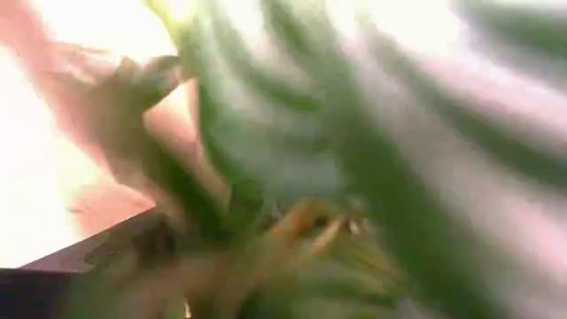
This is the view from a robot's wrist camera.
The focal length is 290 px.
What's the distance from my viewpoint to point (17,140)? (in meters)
approx. 0.105 meters
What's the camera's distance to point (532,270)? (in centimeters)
approx. 6.2 centimeters
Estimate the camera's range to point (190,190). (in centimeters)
approx. 10.3 centimeters
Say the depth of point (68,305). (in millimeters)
approx. 50 millimeters
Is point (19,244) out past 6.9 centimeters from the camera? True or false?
true
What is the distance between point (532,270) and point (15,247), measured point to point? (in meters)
approx. 0.174 meters
